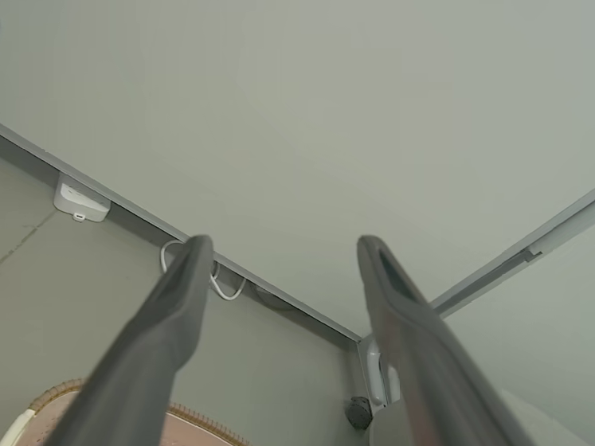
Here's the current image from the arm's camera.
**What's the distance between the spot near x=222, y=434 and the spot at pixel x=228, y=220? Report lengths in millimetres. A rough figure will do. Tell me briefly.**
About 391 millimeters.

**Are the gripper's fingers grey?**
Yes, they are grey.

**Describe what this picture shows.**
Two blurry grey gripper fingers reach in front of a large plain pale panel, with a grey surface, a white cord, a small white plastic item and part of a pinkish rounded object with a tan ribbed rim below it.

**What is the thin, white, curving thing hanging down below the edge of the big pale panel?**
It looks like a white cord or cable.

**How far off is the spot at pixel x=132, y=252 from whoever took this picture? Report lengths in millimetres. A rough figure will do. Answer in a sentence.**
It's 760 millimeters away.

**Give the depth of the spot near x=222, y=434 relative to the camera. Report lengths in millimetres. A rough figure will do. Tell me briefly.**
464 millimeters or so.

